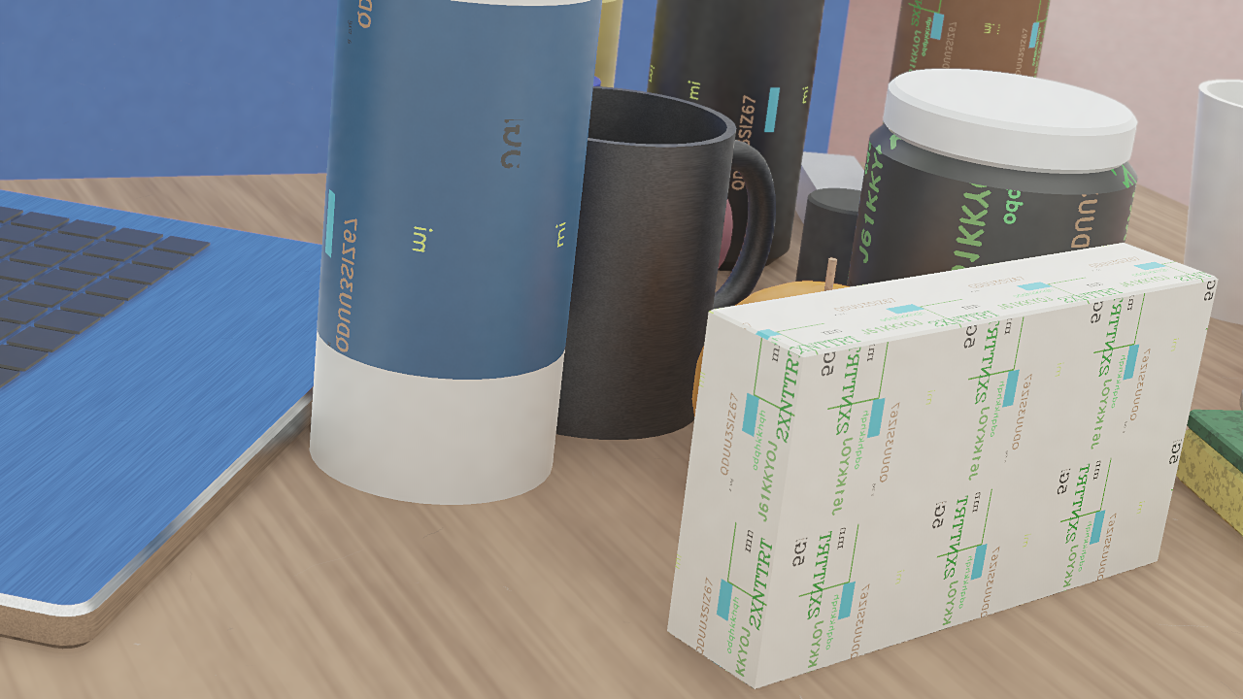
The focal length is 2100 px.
does the box seen at x=930, y=452 sit closer to the lens than pixel x=72, y=324 does
yes
Is pixel x=1015, y=603 farther from the camera than pixel x=1090, y=63, or is it the other way around?
pixel x=1090, y=63
Which is nearer in depth, pixel x=161, y=296 or pixel x=1024, y=634?
pixel x=1024, y=634
If I'm looking through this camera, how far away is pixel x=1196, y=577 in cm? Number only.
63.5
